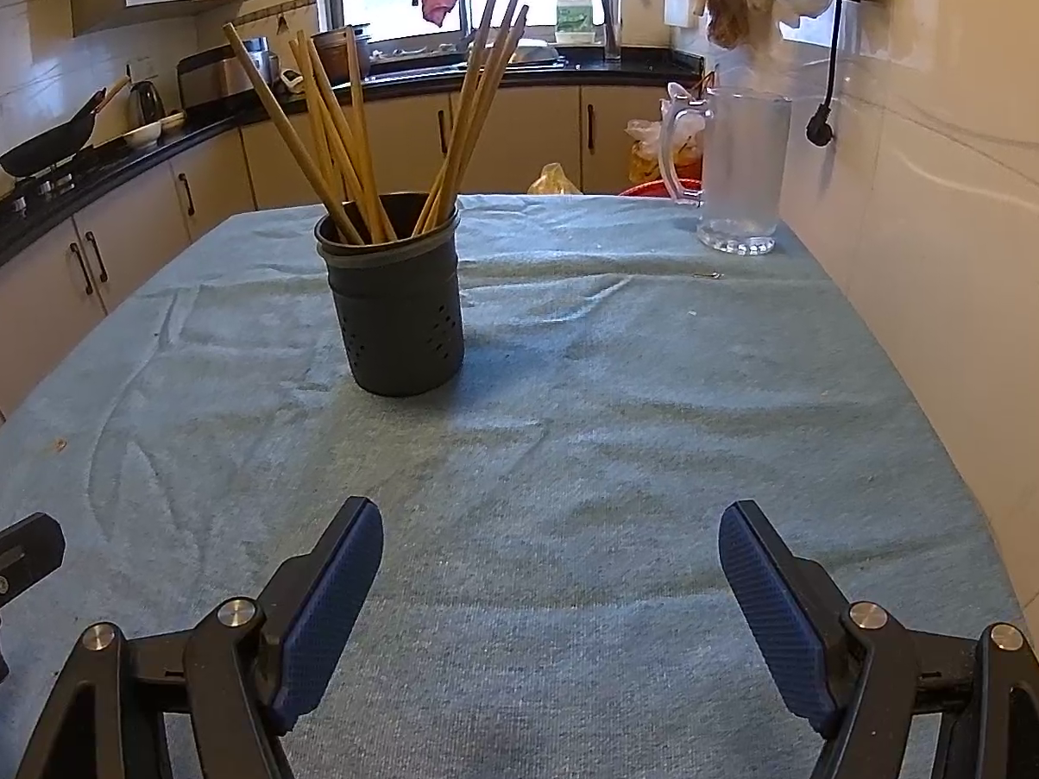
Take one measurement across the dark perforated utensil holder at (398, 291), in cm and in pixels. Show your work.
Real span ~ 7.1 cm
Edges: (335, 307), (459, 301)
Span in pixels = sqrt((459 - 335)**2 + (307 - 301)**2) = 124 px
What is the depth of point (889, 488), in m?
0.234
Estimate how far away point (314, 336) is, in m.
0.363
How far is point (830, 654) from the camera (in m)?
0.064
